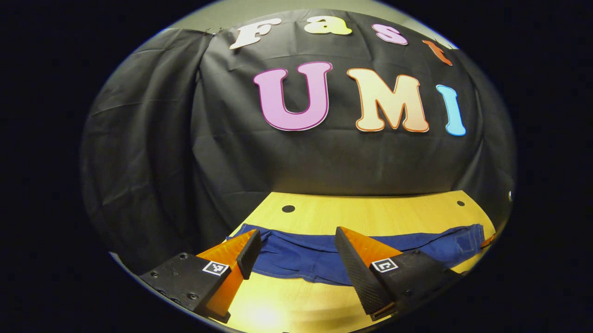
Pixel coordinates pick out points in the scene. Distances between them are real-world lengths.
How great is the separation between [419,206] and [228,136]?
3.069 ft

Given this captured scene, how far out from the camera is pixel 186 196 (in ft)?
1.942

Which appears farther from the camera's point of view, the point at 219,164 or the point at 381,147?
the point at 219,164

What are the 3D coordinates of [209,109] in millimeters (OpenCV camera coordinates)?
(-446, -353, 602)

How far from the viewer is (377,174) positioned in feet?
1.747

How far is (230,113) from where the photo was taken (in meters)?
0.584

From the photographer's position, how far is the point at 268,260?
316 millimetres

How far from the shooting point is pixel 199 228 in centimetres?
62.8

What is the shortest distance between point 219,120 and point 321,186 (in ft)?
1.963

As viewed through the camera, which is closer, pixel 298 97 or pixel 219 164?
pixel 298 97

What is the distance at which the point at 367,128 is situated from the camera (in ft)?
1.528

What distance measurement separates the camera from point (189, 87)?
52.3cm

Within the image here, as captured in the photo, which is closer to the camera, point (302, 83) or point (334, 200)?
point (302, 83)

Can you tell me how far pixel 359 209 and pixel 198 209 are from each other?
2.612 ft

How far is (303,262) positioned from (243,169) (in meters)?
0.538

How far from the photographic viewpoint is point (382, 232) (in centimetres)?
37.6

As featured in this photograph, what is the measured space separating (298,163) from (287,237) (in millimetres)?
331

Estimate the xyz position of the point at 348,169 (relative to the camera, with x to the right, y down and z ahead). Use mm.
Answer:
(203, -3, 556)

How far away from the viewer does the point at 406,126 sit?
42.1cm

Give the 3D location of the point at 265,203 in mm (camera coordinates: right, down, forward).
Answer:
(-137, 170, 635)

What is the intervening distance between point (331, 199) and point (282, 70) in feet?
2.118
